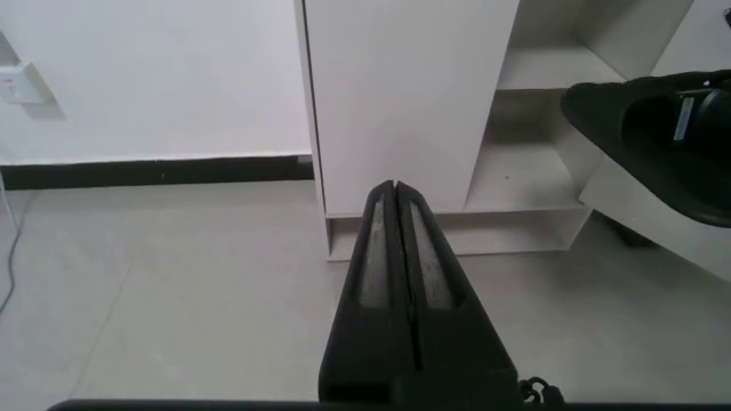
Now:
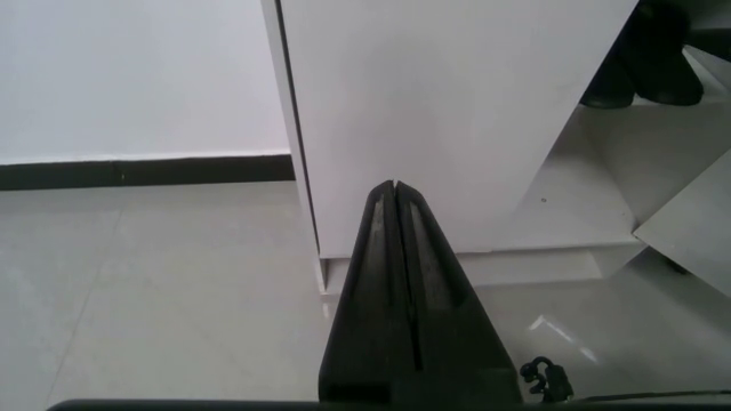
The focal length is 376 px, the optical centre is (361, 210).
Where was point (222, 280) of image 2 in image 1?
[244, 253]
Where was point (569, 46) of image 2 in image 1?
[492, 33]
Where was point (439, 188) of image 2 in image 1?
[418, 148]
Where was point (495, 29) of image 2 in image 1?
[442, 21]
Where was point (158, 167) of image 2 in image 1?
[193, 166]
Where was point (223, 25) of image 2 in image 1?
[257, 48]
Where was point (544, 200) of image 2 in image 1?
[507, 178]
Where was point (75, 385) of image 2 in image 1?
[121, 331]
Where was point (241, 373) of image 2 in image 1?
[260, 322]
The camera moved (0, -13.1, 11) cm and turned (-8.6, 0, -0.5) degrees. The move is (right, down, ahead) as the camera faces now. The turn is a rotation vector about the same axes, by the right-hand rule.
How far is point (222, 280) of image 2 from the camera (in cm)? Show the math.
Match in image 1: (244, 253)
Lens distortion: small
Without the rotation = (244, 253) rotated by (8.6, 0, 0.5) degrees = (245, 195)
Disparity in y = 195 - 280 = -85 px
Pixels from centre = 195 - 210 = -15 px
Depth = (focal length * move down - pixels from centre * move ahead) / disparity = (376 * (-13.1) - (-15) * 11) / (-85) = (-4925.6 - (-165)) / (-85) = -4760.6 / (-85) = 56.0 cm
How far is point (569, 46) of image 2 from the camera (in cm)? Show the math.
Match in image 1: (492, 33)
Lens distortion: small
Without the rotation = (492, 33) rotated by (8.6, 0, 0.5) degrees = (506, -40)
Disparity in y = -40 - 46 = -86 px
Pixels from centre = -40 - 210 = -250 px
Depth = (focal length * move down - pixels from centre * move ahead) / disparity = (376 * (-13.1) - (-250) * 11) / (-86) = (-4925.6 - (-2750)) / (-86) = -2175.6 / (-86) = 25.3 cm
